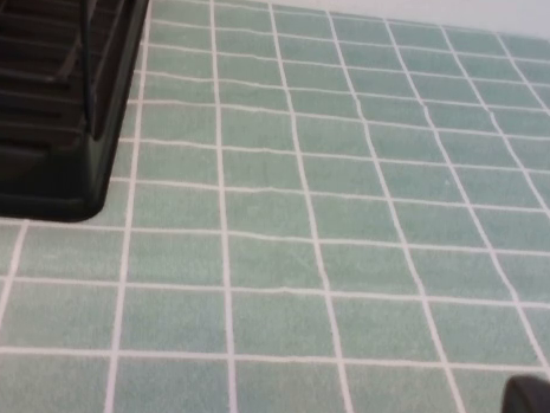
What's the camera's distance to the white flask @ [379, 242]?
No white flask visible.
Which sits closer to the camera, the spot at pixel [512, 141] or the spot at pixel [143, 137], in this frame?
The spot at pixel [143, 137].
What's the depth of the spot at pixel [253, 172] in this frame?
40.8 cm.
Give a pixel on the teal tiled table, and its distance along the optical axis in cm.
[342, 197], 40.5 cm
